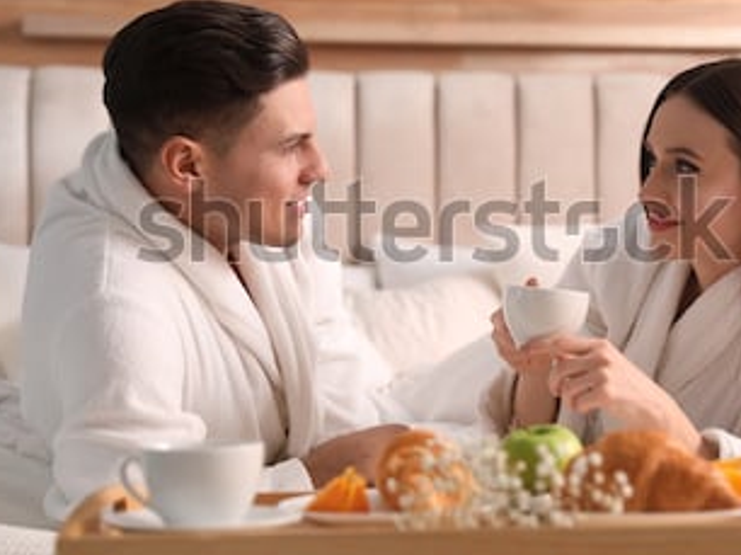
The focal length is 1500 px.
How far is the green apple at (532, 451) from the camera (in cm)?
111.3
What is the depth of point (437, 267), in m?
3.23
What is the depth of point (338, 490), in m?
1.10
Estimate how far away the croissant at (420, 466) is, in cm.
108.1
